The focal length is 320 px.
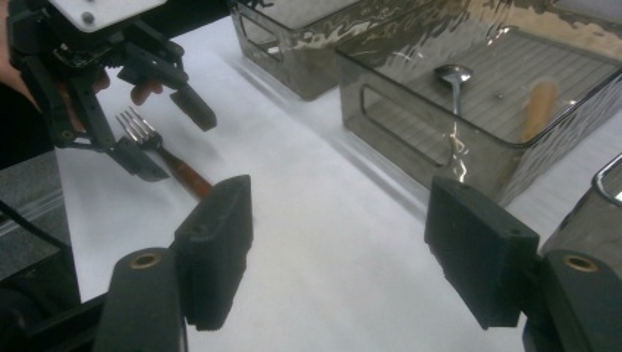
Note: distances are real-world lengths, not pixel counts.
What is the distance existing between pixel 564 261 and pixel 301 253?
0.17m

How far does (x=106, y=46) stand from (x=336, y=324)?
23.9 centimetres

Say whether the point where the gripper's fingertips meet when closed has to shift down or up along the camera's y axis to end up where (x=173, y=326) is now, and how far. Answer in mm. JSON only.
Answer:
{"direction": "down", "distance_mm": 16}

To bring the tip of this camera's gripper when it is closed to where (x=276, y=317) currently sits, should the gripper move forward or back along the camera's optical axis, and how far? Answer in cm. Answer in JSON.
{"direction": "forward", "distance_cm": 8.2}

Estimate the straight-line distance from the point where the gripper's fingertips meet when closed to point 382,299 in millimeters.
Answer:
111

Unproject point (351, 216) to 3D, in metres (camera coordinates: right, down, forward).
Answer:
(0.030, 0.029, 0.235)

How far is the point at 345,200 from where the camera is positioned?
0.802 ft

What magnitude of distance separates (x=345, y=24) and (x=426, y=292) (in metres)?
0.24

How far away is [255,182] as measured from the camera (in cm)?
26.8

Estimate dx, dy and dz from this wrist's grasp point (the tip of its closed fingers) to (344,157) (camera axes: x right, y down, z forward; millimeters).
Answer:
(20, -23, 161)

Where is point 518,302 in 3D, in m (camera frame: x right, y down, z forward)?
(0.047, 0.028, 0.071)

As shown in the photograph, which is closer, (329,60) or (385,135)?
(385,135)

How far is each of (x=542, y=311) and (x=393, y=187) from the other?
18.6 centimetres

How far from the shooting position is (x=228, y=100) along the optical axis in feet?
1.15

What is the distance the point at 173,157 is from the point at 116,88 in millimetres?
186

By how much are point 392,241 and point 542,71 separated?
24.7 cm

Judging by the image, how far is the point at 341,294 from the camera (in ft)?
0.65

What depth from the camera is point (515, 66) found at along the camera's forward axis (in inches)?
12.71

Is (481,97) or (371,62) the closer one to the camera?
(371,62)

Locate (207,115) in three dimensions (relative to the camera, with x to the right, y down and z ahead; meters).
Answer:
(-0.089, -0.053, 0.274)

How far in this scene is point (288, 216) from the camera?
0.24 metres

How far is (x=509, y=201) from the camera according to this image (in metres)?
0.22

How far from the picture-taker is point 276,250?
0.735 feet

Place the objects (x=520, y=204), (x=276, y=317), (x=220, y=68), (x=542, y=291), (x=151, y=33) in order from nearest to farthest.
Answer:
(x=542, y=291) → (x=276, y=317) → (x=520, y=204) → (x=151, y=33) → (x=220, y=68)

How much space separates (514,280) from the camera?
0.07 m

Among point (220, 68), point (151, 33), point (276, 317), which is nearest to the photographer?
point (276, 317)

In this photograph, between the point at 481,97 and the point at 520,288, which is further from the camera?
the point at 481,97
